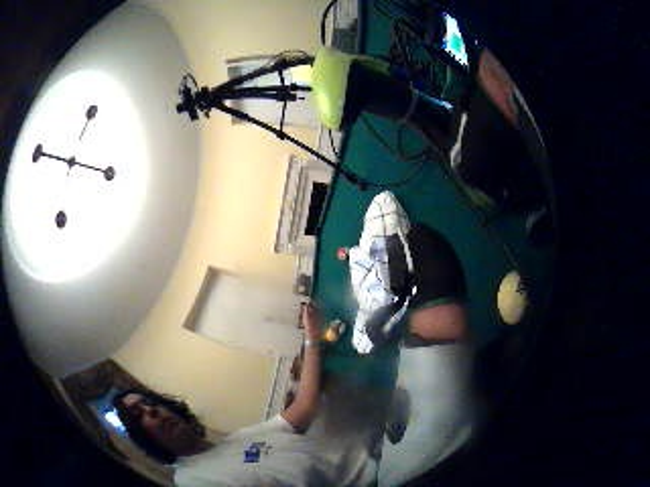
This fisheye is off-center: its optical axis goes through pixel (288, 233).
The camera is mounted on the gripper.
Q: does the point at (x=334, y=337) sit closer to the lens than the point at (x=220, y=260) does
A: yes
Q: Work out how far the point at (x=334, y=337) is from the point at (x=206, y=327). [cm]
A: 274
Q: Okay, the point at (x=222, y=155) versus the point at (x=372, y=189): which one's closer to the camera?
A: point at (x=372, y=189)
